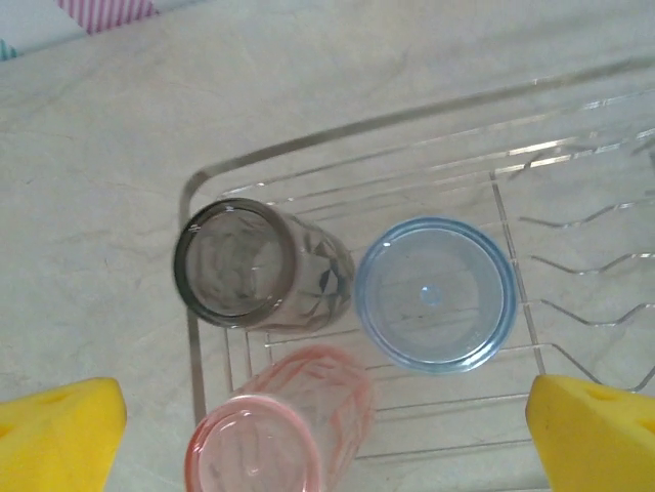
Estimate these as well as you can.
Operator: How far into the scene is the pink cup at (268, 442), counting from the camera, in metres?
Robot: roughly 0.169 m
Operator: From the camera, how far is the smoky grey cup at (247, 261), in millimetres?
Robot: roughly 182 mm
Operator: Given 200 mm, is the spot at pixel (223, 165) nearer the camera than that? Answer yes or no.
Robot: no
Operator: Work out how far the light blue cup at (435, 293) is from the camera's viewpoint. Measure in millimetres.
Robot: roughly 163 mm
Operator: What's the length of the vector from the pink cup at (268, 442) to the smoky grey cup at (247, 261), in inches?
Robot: roughly 3.1 in
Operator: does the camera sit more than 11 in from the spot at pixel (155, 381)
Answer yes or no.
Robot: yes
